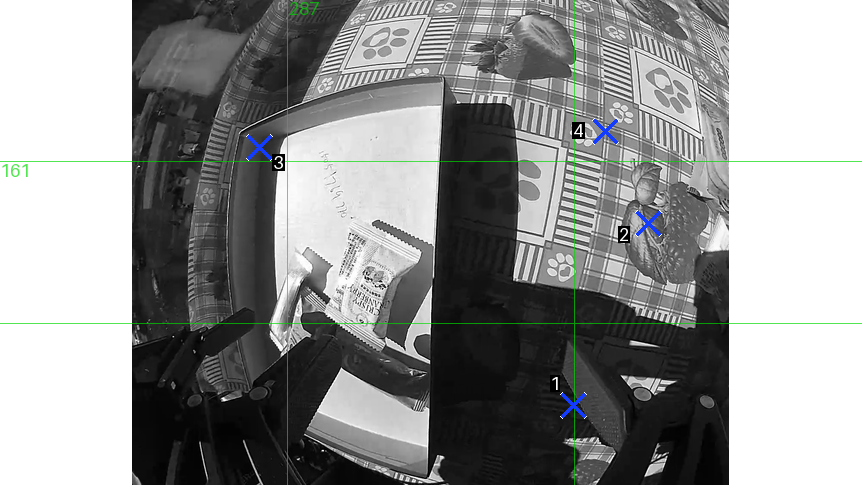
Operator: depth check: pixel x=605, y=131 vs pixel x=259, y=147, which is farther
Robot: pixel x=259, y=147
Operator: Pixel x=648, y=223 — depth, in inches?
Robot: 5.4
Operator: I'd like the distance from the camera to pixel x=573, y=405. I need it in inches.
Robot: 6.0
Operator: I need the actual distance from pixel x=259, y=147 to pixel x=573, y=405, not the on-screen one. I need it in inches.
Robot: 13.7
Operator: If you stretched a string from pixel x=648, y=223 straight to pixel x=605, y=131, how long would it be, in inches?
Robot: 2.8
